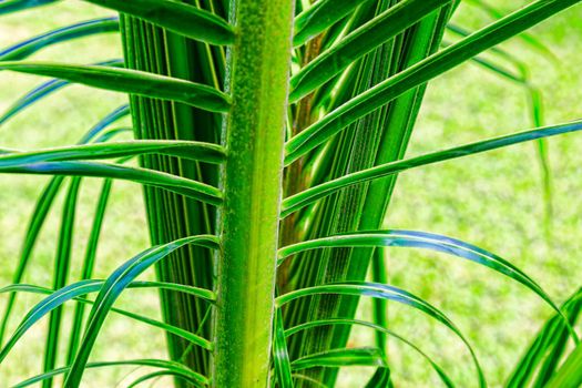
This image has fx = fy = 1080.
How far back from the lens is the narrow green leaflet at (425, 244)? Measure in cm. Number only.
89.2
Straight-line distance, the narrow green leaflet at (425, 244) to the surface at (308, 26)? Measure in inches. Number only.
8.3
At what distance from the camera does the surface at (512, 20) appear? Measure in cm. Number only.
80.8
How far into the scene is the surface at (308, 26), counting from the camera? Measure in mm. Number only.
810
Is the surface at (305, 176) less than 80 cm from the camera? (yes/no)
no
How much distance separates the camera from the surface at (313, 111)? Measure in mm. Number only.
1101
